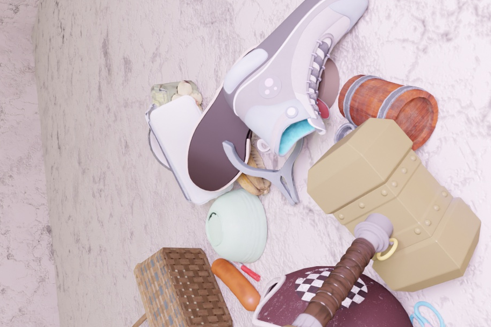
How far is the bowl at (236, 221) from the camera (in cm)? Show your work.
Edge pixels: (238, 188), (238, 262)
Real size ≈ 14.4 cm
Apparent size = 262 − 188 = 74 px
Focal length ≈ 490 px
Distance = focal length × real size / apparent size = 490 × 14.4 / 74 = 95.4 cm
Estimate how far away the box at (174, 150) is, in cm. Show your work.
Edge pixels: (164, 104), (206, 203)
Real size ≈ 21.2 cm
Apparent size = √((206 − 164)² + (203 − 104)²) = 108 px
Distance = focal length × real size / apparent size = 490 × 21.2 / 108 = 96.2 cm
